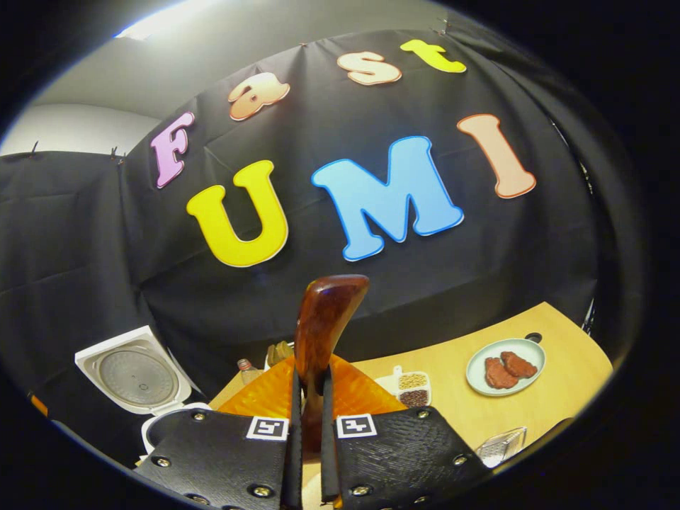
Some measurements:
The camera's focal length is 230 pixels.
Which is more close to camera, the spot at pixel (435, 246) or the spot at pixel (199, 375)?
That would be the spot at pixel (435, 246).

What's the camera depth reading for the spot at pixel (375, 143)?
55.1cm.

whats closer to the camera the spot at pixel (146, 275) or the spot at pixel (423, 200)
Pretty sure it's the spot at pixel (423, 200).

